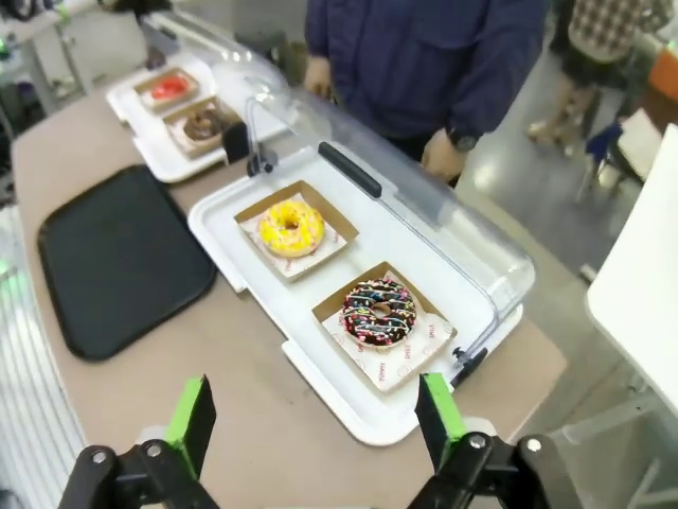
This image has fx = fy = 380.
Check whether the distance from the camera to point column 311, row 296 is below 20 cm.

Nope

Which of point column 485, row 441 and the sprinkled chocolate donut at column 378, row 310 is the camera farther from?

The sprinkled chocolate donut at column 378, row 310

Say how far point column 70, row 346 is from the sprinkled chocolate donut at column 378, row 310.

44 cm

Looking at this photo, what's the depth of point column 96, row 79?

253 cm

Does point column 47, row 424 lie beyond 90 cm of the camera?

Nope

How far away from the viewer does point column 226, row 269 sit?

51 cm

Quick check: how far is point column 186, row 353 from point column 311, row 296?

19 cm

